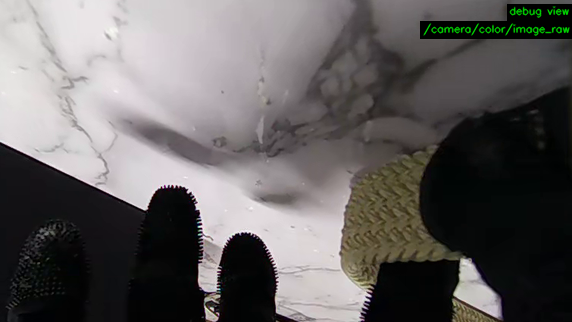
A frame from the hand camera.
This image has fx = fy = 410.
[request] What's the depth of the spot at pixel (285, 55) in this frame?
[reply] 10.2 centimeters
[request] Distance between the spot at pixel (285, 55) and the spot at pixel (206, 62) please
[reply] 2.1 centimeters
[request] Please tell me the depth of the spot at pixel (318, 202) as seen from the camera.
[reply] 17.0 centimeters
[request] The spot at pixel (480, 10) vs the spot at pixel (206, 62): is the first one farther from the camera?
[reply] no
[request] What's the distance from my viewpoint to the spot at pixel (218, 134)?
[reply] 13.9 centimeters
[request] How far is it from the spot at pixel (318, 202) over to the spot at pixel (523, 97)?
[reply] 8.5 centimeters
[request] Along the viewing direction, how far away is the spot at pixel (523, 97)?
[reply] 10.3 centimeters
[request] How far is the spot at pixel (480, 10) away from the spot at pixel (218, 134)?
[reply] 8.3 centimeters
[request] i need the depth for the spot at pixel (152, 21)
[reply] 9.9 centimeters
